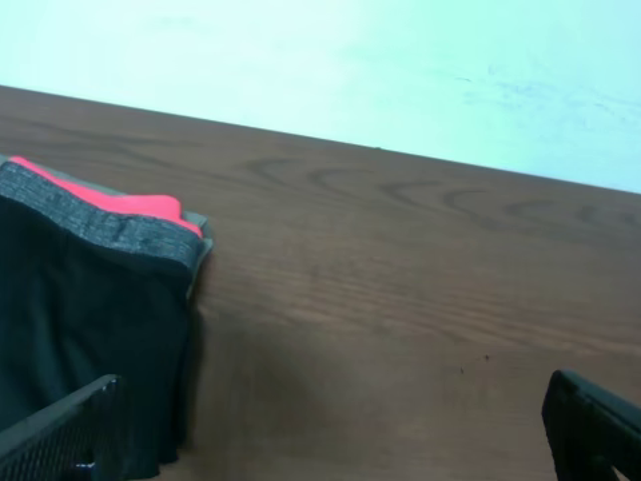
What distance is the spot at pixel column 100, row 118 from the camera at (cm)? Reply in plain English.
Relative to the camera, the spot at pixel column 100, row 118 sits at a depth of 62.9 cm.

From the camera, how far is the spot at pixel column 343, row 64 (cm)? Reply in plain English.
The spot at pixel column 343, row 64 sits 60.9 cm from the camera.

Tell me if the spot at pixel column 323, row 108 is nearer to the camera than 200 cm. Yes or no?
yes

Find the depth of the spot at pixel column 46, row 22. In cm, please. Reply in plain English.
Measured from the camera, the spot at pixel column 46, row 22 is 57.6 cm away.

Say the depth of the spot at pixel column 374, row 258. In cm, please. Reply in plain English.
The photo places the spot at pixel column 374, row 258 at a depth of 53.8 cm.

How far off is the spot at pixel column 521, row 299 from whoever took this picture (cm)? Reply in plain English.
The depth of the spot at pixel column 521, row 299 is 53.5 cm.

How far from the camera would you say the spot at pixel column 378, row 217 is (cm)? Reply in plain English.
By my estimate, the spot at pixel column 378, row 217 is 59.3 cm from the camera.

